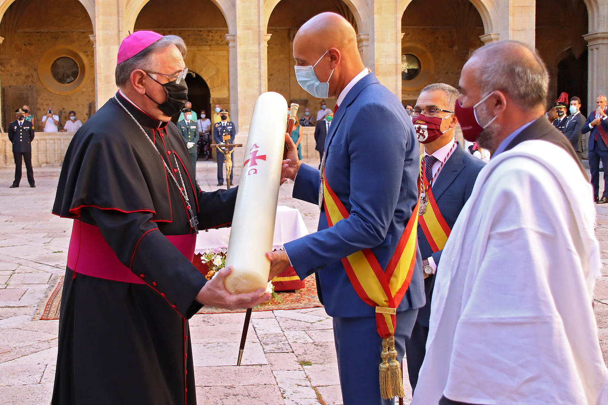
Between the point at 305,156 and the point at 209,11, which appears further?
the point at 209,11

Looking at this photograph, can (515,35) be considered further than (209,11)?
No

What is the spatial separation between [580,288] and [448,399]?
16.3 inches

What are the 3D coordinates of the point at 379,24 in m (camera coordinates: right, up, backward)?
(2.14, 5.10, -17.25)

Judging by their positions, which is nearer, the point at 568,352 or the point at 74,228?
the point at 568,352

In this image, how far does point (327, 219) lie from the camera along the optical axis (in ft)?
7.25

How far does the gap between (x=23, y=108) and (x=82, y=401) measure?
49.5 ft

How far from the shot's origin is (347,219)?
201 cm

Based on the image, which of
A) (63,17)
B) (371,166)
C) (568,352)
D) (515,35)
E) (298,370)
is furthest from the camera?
(63,17)

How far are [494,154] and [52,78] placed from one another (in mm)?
23488

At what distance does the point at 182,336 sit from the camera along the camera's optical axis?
7.60ft

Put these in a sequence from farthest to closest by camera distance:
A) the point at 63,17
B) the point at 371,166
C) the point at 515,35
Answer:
the point at 63,17
the point at 515,35
the point at 371,166

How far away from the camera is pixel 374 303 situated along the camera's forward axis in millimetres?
2094

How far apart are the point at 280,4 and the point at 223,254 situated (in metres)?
19.3

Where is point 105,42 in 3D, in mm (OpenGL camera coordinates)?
(-5496, 4420, -16672)

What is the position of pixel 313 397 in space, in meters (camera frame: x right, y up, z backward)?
(0.05, -1.10, -3.39)

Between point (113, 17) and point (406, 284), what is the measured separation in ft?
54.3

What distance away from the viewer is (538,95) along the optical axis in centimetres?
161

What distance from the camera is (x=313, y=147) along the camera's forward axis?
18.8m

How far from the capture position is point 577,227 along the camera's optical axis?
142 cm

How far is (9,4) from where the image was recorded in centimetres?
1739

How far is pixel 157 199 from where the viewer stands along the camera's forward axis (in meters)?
2.22

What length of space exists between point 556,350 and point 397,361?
0.78 meters
